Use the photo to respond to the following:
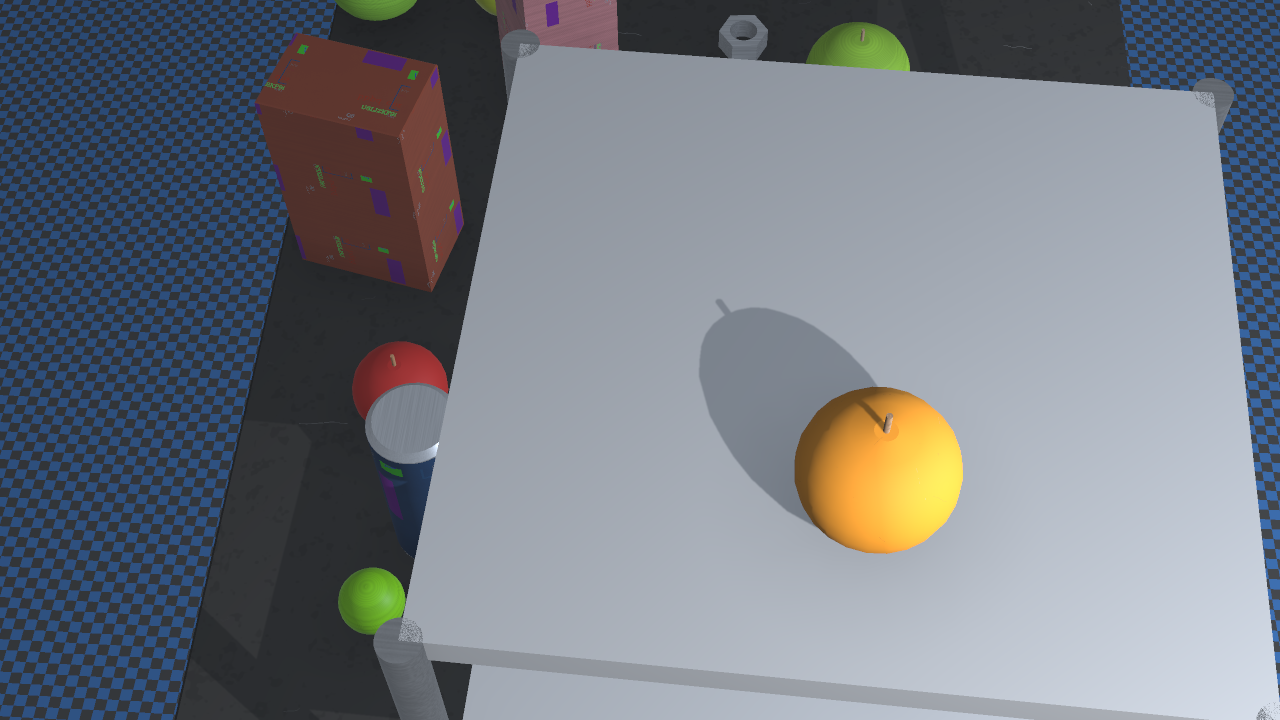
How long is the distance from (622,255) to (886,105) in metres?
0.15

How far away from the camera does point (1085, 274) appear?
69.0cm

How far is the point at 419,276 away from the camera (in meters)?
1.12

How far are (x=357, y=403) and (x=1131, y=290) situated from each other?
0.53m

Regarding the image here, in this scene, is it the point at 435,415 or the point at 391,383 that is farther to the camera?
the point at 391,383

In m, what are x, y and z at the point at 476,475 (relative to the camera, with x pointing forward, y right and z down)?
(0.641, -0.064, 0.045)

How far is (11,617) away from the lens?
170.1 centimetres

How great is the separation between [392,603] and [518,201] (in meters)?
0.34

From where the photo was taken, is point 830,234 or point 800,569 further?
point 830,234

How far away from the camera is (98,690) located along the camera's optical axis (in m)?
1.66

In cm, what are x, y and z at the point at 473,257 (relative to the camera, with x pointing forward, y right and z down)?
(114.8, -11.7, -7.2)

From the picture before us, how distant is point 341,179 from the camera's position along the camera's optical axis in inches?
41.43

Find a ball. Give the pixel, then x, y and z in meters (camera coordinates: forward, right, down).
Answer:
[370, 599], at (0.964, -0.159, 0.141)

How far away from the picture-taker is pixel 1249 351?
1.86 m

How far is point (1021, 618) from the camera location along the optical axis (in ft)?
1.99

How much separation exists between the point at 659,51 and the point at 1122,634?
29.60 inches

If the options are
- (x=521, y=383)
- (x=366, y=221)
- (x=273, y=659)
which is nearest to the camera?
(x=521, y=383)

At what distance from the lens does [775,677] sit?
594 millimetres
